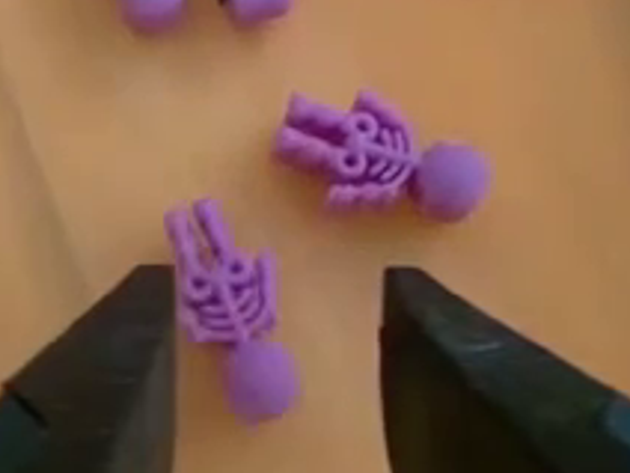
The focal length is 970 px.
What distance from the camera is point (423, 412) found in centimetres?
9.2

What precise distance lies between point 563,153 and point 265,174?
5.3 cm

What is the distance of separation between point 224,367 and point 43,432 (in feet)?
0.28

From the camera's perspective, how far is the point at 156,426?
0.08m

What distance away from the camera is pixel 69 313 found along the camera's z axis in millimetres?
154

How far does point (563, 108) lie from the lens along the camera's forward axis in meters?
0.18

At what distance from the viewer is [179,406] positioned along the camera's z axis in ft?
0.50

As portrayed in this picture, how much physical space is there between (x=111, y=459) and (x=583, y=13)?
14.5 cm

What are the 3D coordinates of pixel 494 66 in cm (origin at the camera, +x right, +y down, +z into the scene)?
(3.2, -3.1, 17.7)

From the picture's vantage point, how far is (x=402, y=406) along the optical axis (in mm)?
99

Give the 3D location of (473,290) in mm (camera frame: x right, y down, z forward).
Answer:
(26, 9, 166)

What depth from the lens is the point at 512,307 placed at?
0.17m

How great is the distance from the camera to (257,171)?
16.5 cm

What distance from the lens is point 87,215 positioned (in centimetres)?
15.9

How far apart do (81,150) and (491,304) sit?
0.07 m

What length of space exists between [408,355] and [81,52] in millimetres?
96

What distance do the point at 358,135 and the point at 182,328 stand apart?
0.137ft

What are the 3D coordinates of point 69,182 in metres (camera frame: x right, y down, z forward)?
(-0.041, -0.009, 0.159)
